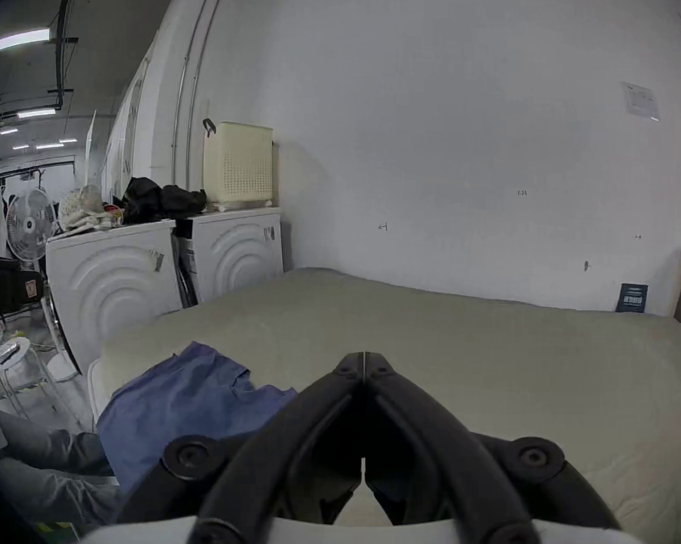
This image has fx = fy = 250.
Distance between the spot at (176,87) and the spot at (170,349) please
[metres] Tell me briefly.
About 1.89 m.
Compared with the spot at (170,349), is the spot at (300,157) farther from the camera?
Yes
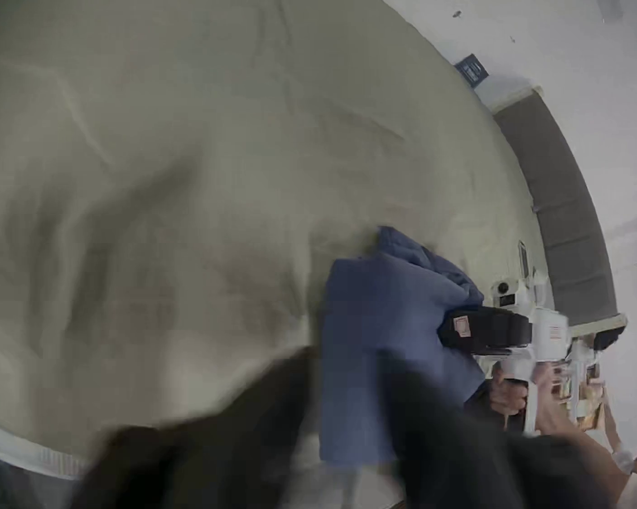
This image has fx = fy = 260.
Distance between the spot at (259,48) and the spot at (412,243) please
[metres] Tell me briefly.
About 0.24 m.
Compared with the spot at (540,207), is the spot at (259,48) farther from the camera?
No
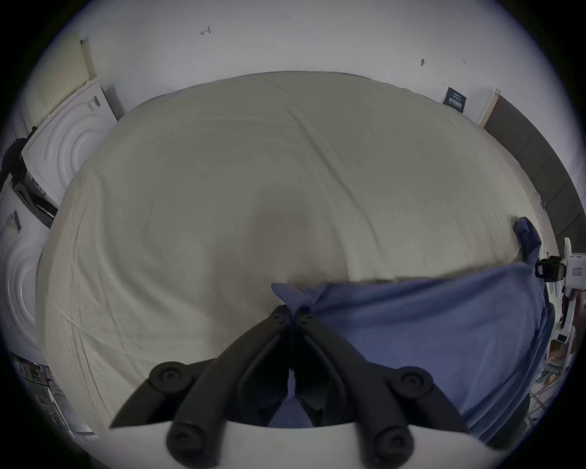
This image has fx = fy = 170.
Distance between the spot at (177,117) and the spot at (179,199) please
[metres] Tell me briefly.
About 0.30 m.
Compared with the spot at (327,167), is the spot at (335,89) farther from the camera?
Yes
